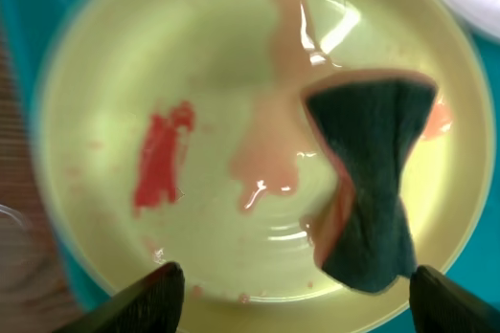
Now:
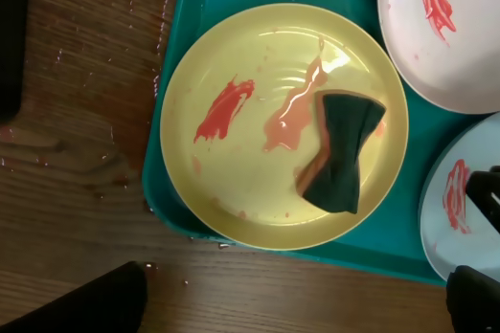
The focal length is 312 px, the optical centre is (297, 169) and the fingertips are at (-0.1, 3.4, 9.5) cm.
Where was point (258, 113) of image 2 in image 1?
[214, 150]
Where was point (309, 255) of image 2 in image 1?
out of view
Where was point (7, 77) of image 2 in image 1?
out of view
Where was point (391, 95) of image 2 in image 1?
[440, 53]
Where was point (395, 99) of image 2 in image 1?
[452, 61]
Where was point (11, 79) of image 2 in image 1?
out of view
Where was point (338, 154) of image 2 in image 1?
[365, 192]
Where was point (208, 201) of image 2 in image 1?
[188, 293]
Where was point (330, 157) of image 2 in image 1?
[356, 197]
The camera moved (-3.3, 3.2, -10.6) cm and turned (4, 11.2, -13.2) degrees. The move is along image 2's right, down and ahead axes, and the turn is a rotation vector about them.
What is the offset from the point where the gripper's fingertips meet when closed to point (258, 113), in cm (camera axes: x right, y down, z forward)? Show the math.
In image 1: (214, 150)
Lens distortion: small
With the camera's turn undone = (214, 150) rotated by (-4, -11.2, 13.2) degrees = (150, 144)
Shift in x = 150 - 258 = -108 px
Pixels from centre = 150 - 297 = -147 px
Depth = (focal length * move right - pixels from centre * move ahead) / shift = (312 * (-3.3) - (-147) * (-10.6)) / (-108) = (-1029.6 - 1558.2) / (-108) = -2587.8 / (-108) = 24.0 cm
Right of the camera = (x - centre x) * depth / focal length = (258 - 297) * 24.0 / 312 = -3.0 cm
Down from the camera = (y - centre y) * depth / focal length = (113 - 169) * 24.0 / 312 = -4.3 cm
Offset = (right, down, depth) - fingertips = (-3.0, -4.3, 24.0) - (-0.1, 3.4, 9.5) = (-2.9, -7.7, 14.5) cm
Between the fingers? no
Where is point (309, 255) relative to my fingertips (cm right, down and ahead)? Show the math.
In image 1: out of view, so can't triangulate
Depth by eye ~ 27.6 cm
Right of the camera = (x - centre x) * depth / focal length = (309 - 297) * 27.6 / 312 = 1.1 cm
Down from the camera = (y - centre y) * depth / focal length = (255 - 169) * 27.6 / 312 = 7.6 cm
Offset = (right, down, depth) - fingertips = (1.1, 7.6, 27.6) - (-0.1, 3.4, 9.5) = (1.2, 4.2, 18.1) cm
Between the fingers? no
